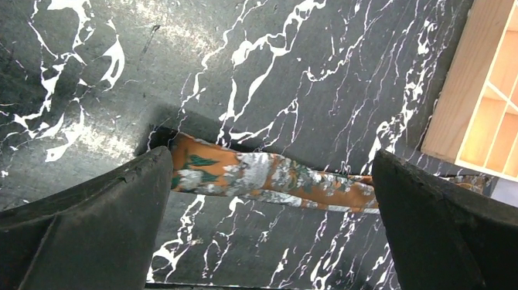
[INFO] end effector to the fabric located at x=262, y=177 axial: 5.0 cm
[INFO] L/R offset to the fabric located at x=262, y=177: left by 0.8 cm
